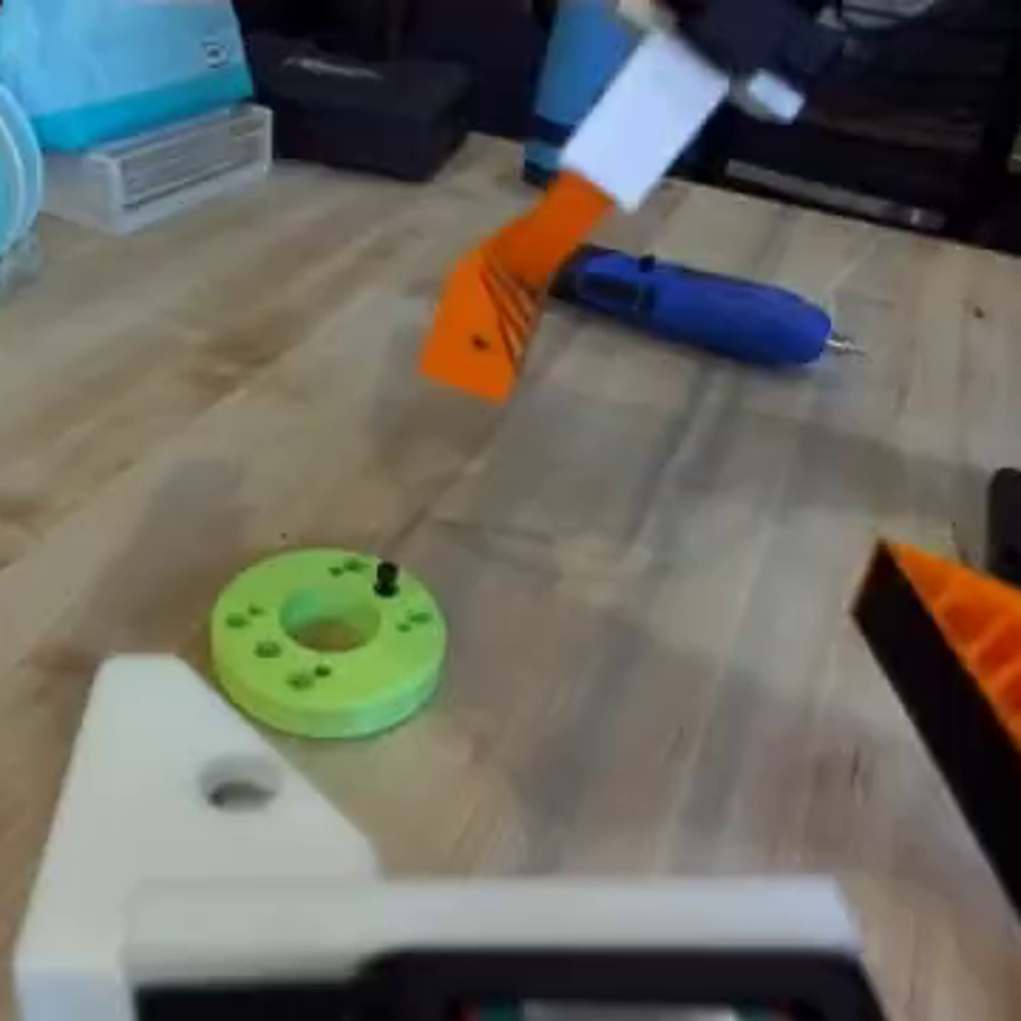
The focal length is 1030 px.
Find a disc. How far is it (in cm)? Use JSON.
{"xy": [327, 639], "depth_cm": 40.7}
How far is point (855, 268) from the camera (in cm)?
79.2
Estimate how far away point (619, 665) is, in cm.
41.5
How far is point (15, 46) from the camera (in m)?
0.652
